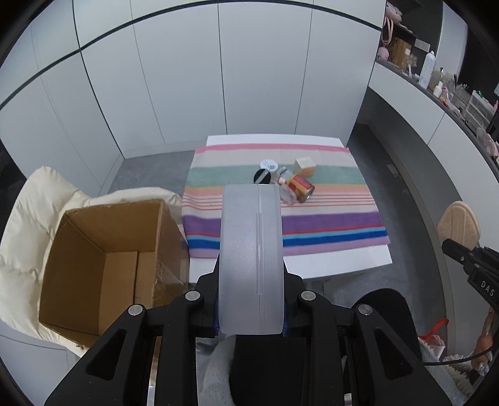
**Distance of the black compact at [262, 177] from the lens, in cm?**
54.3 cm

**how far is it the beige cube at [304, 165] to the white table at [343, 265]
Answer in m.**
0.304 m

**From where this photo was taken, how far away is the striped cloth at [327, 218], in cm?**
49.9 cm

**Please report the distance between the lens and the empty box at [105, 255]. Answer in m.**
0.464 m

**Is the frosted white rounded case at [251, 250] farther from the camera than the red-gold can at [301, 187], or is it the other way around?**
the red-gold can

